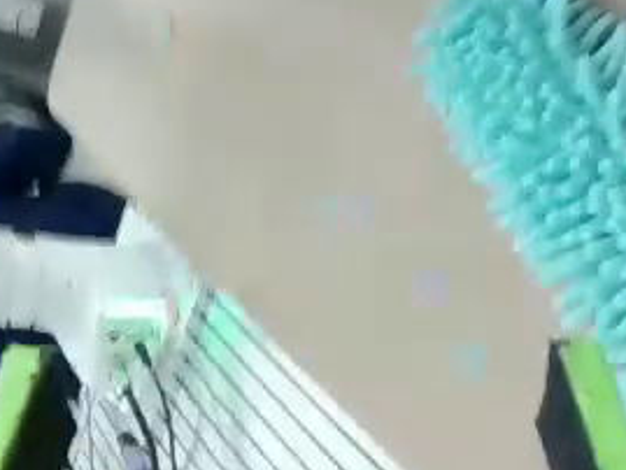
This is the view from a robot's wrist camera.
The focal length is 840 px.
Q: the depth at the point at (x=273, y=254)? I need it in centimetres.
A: 63.8 centimetres
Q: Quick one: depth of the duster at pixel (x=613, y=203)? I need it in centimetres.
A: 38.1 centimetres
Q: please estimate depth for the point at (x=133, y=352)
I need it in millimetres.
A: 990 millimetres
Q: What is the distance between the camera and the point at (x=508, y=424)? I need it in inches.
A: 17.7 inches
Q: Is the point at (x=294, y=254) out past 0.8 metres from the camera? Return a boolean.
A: false
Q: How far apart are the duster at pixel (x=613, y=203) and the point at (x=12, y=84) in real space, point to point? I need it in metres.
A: 2.221 metres
